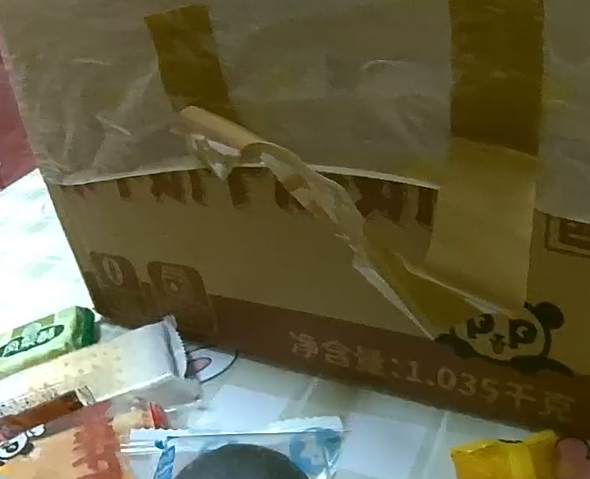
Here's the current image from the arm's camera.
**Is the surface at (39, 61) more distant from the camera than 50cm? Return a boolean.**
False

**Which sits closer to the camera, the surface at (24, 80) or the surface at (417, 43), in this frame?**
The surface at (417, 43).

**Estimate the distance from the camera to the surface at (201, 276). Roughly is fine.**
~29cm.

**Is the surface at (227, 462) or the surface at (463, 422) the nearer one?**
The surface at (227, 462).

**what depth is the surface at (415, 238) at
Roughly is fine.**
~23cm.

